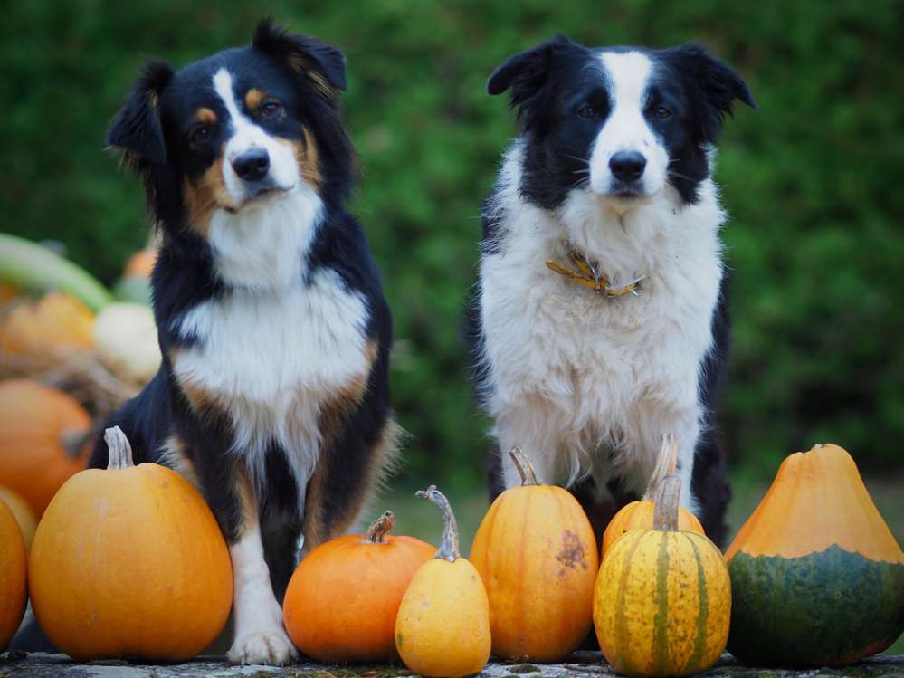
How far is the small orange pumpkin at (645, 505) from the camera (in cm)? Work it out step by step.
Edge pixels: (600, 555), (704, 530)
Physical span ≈ 27.8 cm
Span in pixels = sqrt((704 - 600)^2 + (555 - 530)^2) = 107 px
Focal length ≈ 1120 px
Depth = focal length * physical span / span in pixels = 1120 * 27.8 / 107 = 291.0 cm
